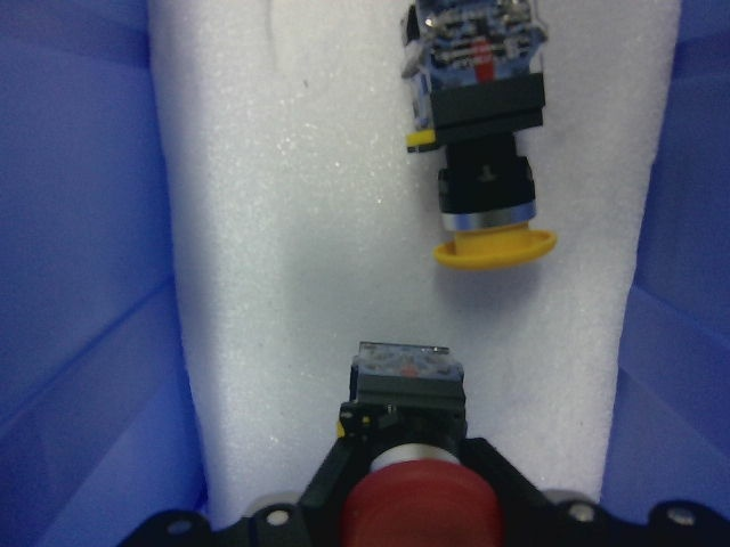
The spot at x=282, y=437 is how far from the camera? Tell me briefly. Approximately 208 millimeters.
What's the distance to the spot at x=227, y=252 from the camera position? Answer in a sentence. The depth is 188 millimeters.
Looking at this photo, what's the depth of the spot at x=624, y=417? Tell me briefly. Close to 203 millimeters.
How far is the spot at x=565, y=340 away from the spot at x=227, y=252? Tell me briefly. Close to 130 millimeters.
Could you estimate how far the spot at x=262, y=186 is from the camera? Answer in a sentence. The spot at x=262, y=186 sits about 183 millimeters away.
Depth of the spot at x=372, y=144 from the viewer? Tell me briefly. Depth: 180 millimeters.
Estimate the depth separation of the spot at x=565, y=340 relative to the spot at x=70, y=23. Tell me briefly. About 71 millimeters.
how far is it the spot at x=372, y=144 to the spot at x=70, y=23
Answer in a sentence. That's roughly 92 millimeters.
